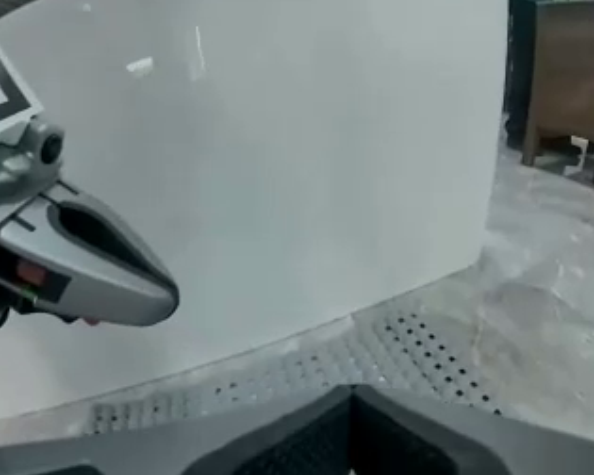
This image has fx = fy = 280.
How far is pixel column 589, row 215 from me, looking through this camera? 62.8 centimeters
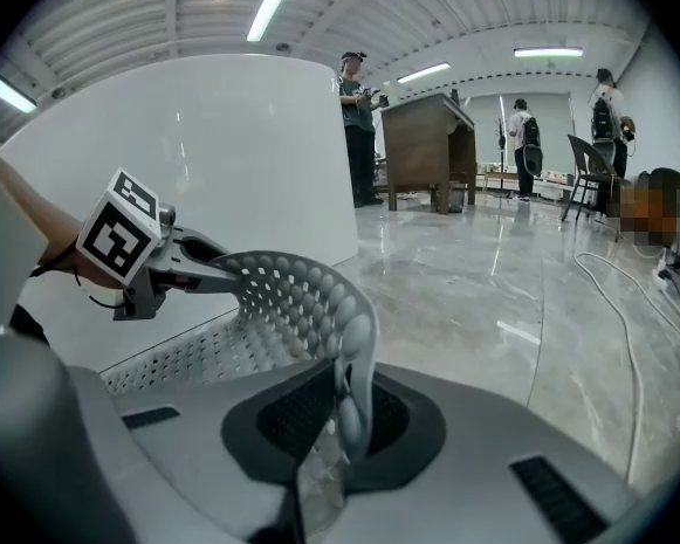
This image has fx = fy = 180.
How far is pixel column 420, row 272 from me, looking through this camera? 41.4 centimeters
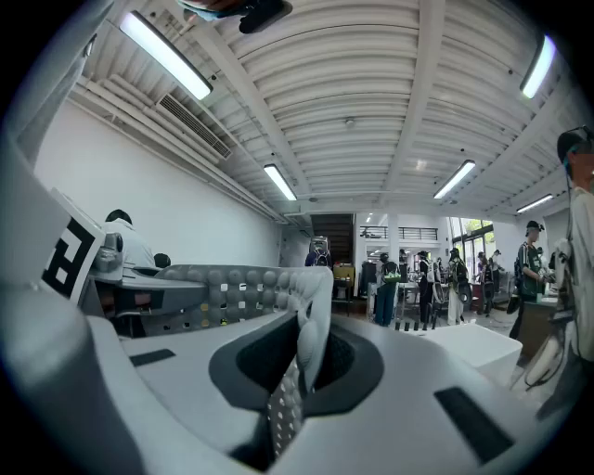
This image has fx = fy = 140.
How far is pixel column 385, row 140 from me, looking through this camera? 155.2 centimeters
